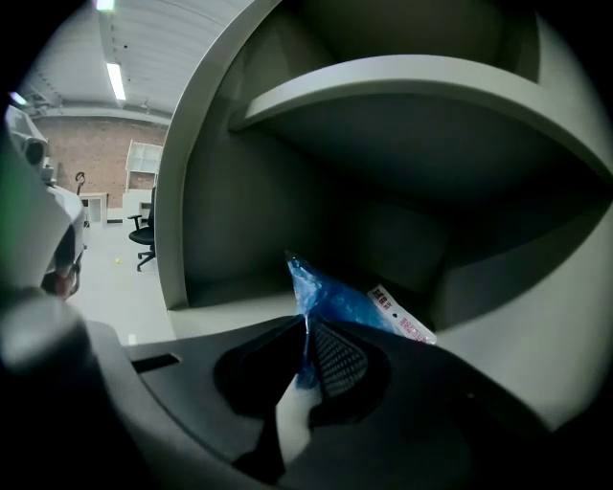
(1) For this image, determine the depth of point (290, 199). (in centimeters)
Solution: 23.6 centimeters
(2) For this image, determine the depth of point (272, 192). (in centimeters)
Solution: 20.3 centimeters
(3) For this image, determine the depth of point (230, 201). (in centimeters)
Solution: 15.8 centimeters
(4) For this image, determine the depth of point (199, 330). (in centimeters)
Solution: 10.3 centimeters
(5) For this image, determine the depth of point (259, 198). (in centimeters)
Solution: 18.8 centimeters
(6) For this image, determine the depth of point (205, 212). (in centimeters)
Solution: 13.9 centimeters
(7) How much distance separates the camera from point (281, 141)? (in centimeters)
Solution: 17.3 centimeters
